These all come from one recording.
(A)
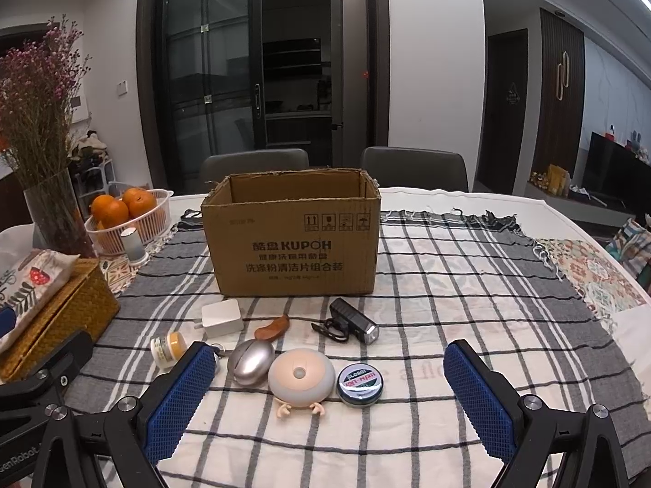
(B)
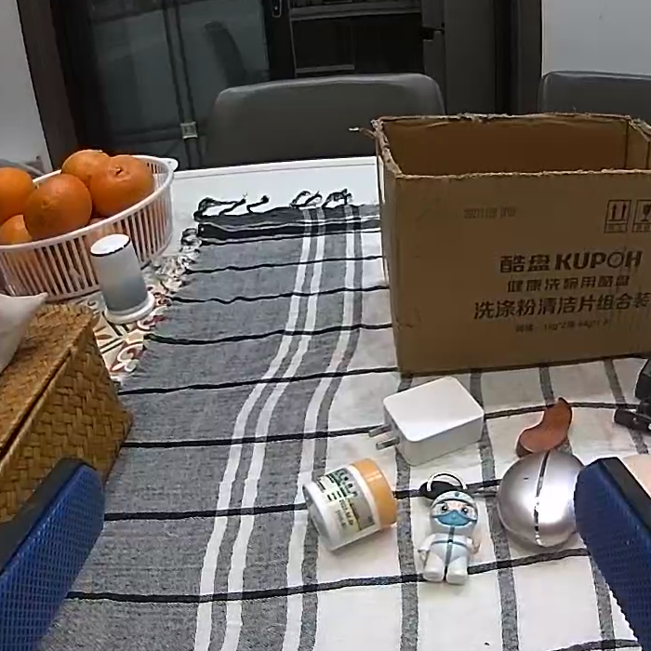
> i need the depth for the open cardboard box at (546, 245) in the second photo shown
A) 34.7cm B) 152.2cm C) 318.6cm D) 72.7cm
A
